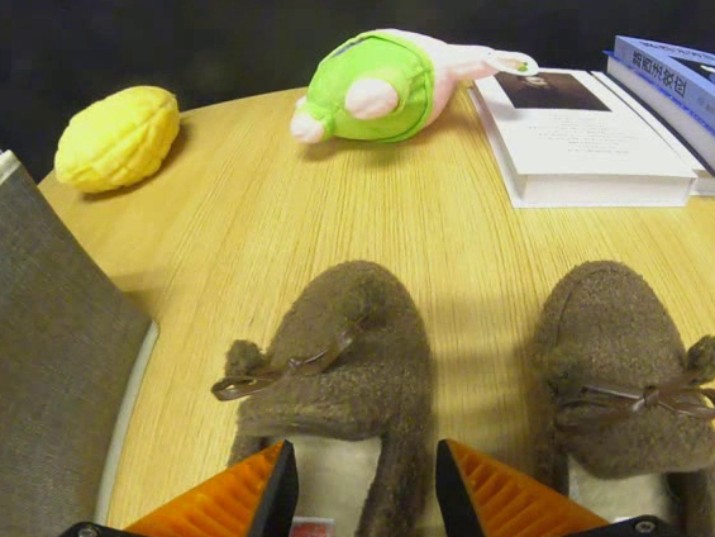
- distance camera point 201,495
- 9.6 centimetres
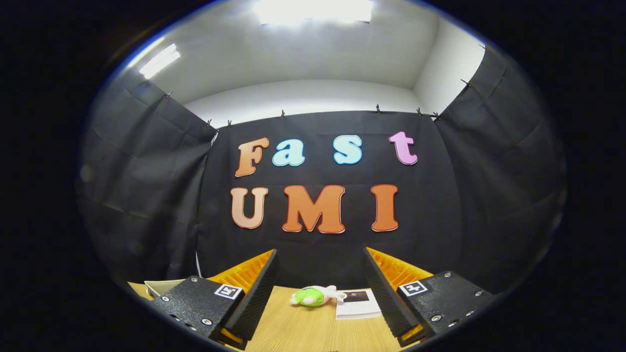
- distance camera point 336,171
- 103.6 centimetres
